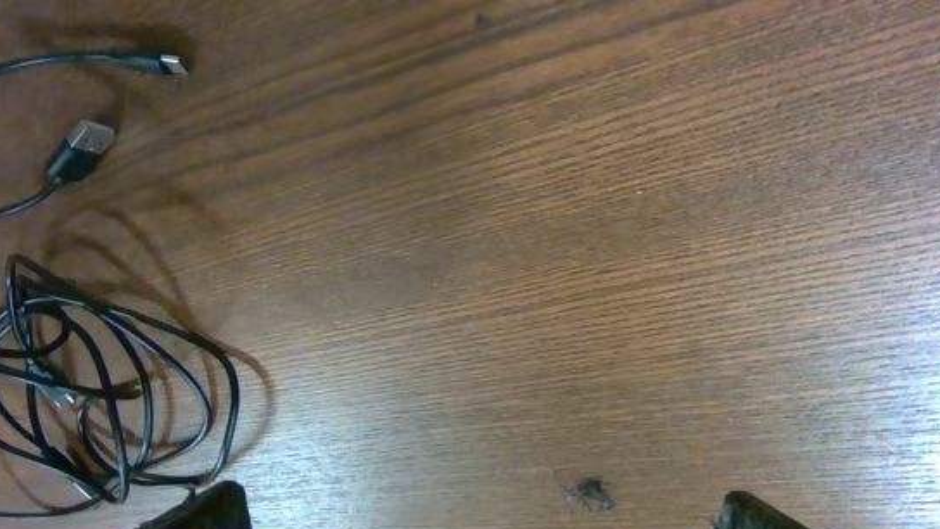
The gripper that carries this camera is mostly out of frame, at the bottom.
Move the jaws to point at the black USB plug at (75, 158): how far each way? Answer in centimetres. left: 17.2 cm and up: 3.2 cm
